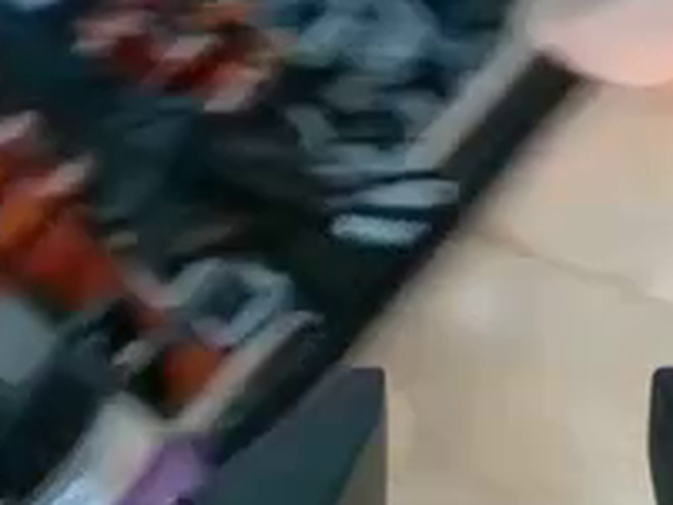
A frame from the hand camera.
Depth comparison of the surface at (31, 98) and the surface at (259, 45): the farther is the surface at (259, 45).
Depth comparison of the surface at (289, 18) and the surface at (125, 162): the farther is the surface at (289, 18).
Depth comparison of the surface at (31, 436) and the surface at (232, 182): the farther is the surface at (232, 182).
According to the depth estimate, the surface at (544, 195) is 0.56 meters from the camera.
